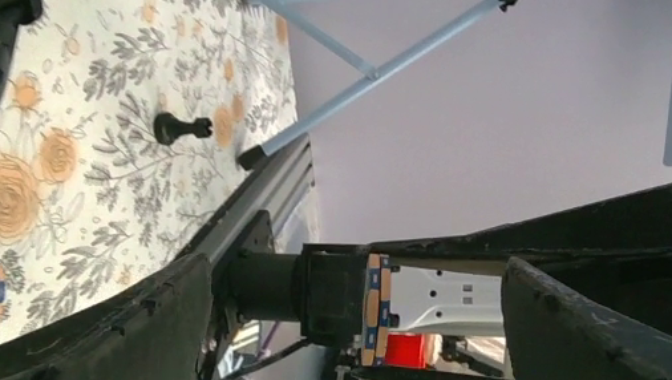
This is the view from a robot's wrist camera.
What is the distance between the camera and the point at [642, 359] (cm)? 7.7 cm
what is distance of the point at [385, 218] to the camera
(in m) 0.838 m
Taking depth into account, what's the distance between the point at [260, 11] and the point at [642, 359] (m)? 0.604 m
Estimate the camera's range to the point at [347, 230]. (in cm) 85.9 cm
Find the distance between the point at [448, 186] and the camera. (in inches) 31.4 in
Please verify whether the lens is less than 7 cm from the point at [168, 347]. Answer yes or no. No
